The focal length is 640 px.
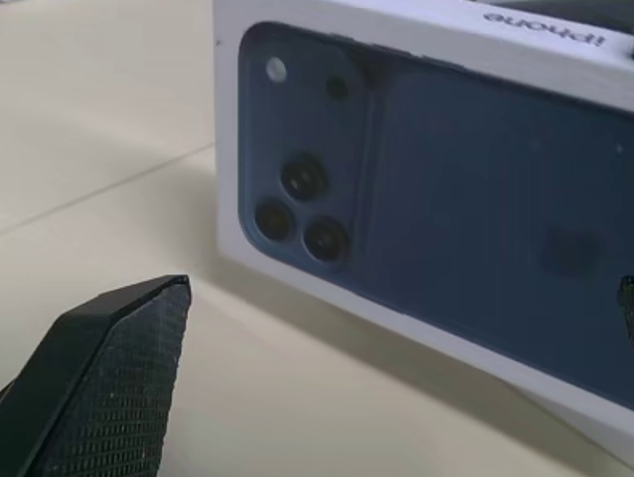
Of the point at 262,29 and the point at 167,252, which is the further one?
the point at 167,252

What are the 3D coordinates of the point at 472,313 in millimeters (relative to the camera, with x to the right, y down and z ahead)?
(43, 21, 173)

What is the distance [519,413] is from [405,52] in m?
0.13

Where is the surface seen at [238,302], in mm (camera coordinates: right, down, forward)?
(-29, 24, 241)

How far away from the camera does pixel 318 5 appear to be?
0.16 metres

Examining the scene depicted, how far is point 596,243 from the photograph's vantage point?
14.5cm

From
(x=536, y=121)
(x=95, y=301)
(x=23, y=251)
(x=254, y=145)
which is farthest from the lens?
(x=23, y=251)

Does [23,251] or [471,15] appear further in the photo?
[23,251]

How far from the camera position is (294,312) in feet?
0.79

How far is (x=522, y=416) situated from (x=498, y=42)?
0.434 ft

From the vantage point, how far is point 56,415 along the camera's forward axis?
0.205 ft

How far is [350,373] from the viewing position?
0.722ft

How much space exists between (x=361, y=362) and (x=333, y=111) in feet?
0.31

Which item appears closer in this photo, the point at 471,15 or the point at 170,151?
the point at 471,15

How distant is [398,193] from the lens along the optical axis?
16.9cm

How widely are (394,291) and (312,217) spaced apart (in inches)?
1.28

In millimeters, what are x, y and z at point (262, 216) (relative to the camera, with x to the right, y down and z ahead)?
(-17, -7, 201)

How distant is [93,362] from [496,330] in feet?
0.41

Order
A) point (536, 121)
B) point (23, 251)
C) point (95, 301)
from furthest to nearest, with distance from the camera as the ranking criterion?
point (23, 251)
point (536, 121)
point (95, 301)

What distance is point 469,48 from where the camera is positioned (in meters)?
0.14

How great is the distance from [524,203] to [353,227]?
5.1 centimetres

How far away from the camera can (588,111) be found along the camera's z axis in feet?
0.43

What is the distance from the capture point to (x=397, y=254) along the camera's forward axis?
178 millimetres
